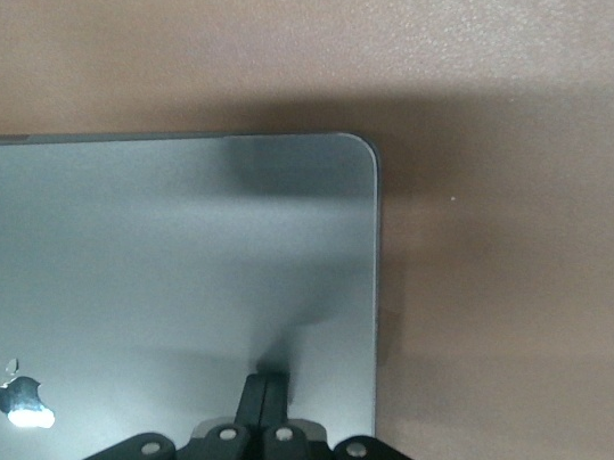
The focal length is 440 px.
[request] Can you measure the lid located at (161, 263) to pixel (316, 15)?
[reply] 3.7 inches
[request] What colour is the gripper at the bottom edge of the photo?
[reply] The gripper is black.
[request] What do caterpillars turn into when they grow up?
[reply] Butterflies or moths
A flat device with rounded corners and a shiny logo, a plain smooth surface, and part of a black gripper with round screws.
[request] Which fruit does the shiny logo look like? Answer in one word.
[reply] Apple
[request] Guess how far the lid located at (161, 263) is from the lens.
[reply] 6.1 inches
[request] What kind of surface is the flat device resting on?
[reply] It is resting on a plain, smooth brown surface.
